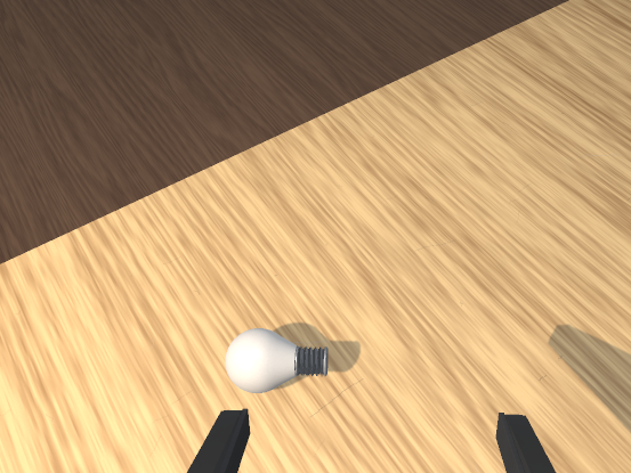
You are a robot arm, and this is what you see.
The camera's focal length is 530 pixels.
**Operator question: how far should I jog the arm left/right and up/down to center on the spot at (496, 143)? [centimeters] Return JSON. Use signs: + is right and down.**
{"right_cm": 9.6, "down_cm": -1.6}

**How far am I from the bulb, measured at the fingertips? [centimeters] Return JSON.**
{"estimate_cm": 15.9}

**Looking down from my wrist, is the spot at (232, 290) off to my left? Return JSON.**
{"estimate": true}

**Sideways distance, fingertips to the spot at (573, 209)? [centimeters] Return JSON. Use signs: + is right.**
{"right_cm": 14.3}

